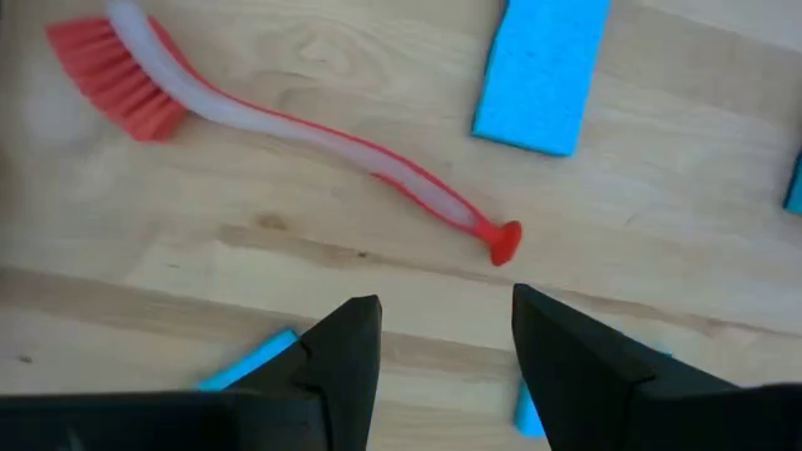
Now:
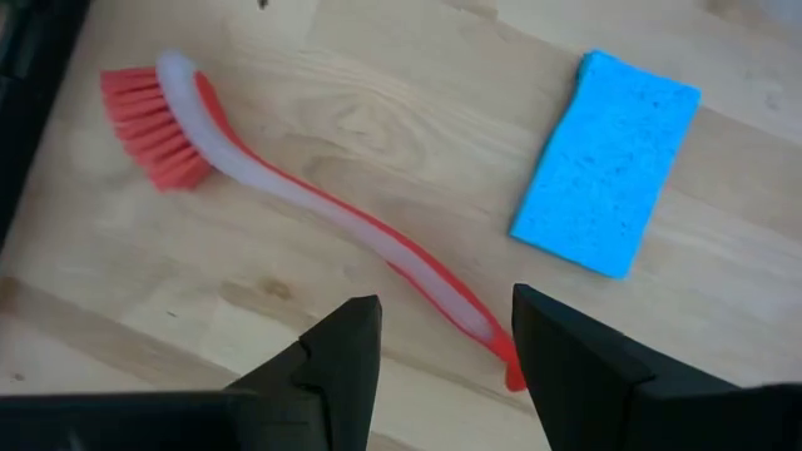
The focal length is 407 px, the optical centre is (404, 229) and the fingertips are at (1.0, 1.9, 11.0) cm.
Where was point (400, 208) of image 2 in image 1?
[374, 126]
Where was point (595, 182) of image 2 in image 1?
[539, 74]
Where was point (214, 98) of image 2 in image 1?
[172, 42]
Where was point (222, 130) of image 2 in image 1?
[189, 73]
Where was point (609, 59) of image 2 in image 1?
out of view
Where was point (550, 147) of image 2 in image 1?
[496, 48]
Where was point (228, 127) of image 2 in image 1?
[193, 70]
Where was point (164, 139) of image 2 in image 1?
[132, 89]
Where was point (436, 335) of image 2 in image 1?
[426, 235]
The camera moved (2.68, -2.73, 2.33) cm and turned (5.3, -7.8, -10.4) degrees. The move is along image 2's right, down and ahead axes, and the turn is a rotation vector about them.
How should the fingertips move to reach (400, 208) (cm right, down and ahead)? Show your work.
Match in image 1: (374, 126)
Lens distortion: small
With the camera's turn undone = (374, 126) rotated by (-5.3, 7.8, 10.4) degrees = (445, 166)
Shift in x = 445 − 400 = 45 px
Pixels from centre = 445 − 404 = 41 px
Depth = (focal length × move right − pixels from centre × move ahead) / shift = (407 × 2.68 − 41 × 2.33) / 45 = (1090.76 − 95.53) / 45 = 995.23 / 45 = 22.1 cm
Right of the camera = (x − centre x) × depth / focal length = (400 − 404) × 22.1 / 407 = -0.2 cm
Down from the camera = (y − centre y) × depth / focal length = (208 − 229) × 22.1 / 407 = -1.1 cm
Offset = (right, down, depth) − fingertips = (-0.2, -1.1, 22.1) − (1.0, 1.9, 11.0) = (-1.2, -3.0, 11.1) cm
If I closed now, would that point be between the fingertips? no
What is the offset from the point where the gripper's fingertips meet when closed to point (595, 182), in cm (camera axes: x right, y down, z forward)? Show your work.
Match in image 1: (539, 74)
Lens distortion: small
With the camera's turn undone = (539, 74) rotated by (-5.3, 7.8, 10.4) degrees = (623, 140)
Shift in y = 140 − 182 = -42 px
Pixels from centre = 140 − 229 = -89 px
Depth = (focal length × move down − pixels from centre × move ahead) / shift = (407 × (-2.73) − (-89) × 2.33) / (-42) = (-1111.11 − (-207.37)) / (-42) = -903.74 / (-42) = 21.5 cm
Right of the camera = (x − centre x) × depth / focal length = (595 − 404) × 21.5 / 407 = 10.1 cm
Down from the camera = (y − centre y) × depth / focal length = (182 − 229) × 21.5 / 407 = -2.5 cm
Offset = (right, down, depth) − fingertips = (10.1, -2.5, 21.5) − (1.0, 1.9, 11.0) = (9.1, -4.4, 10.5) cm
If I closed now, would that point be between the fingertips? no
